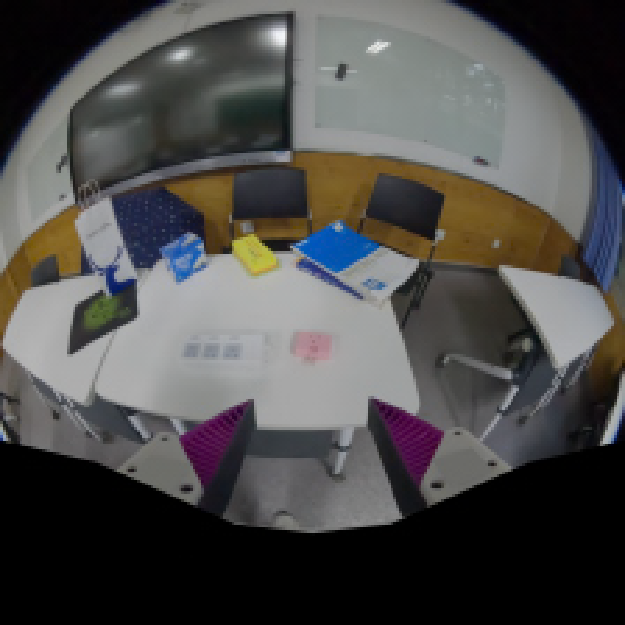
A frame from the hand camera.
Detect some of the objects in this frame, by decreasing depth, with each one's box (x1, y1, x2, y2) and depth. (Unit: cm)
black chair: [229, 167, 312, 251]; 124.3 cm
black chair: [357, 173, 444, 326]; 121.9 cm
blue book: [293, 220, 379, 273]; 69.4 cm
yellow box: [232, 234, 279, 276]; 64.8 cm
blue book: [296, 259, 363, 299]; 64.7 cm
blue and white box: [159, 232, 209, 282]; 58.7 cm
pink box: [293, 332, 332, 360]; 47.0 cm

